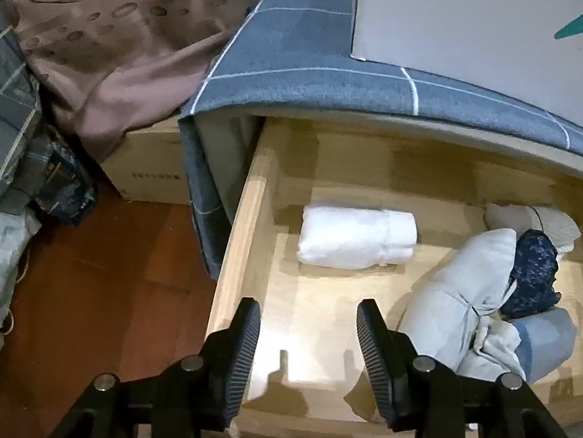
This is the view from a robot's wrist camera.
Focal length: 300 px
What is the maximum extent of the white garment @ column 337, row 236?
1. 265mm
2. 153mm
3. 88mm
4. 458mm
=> 3
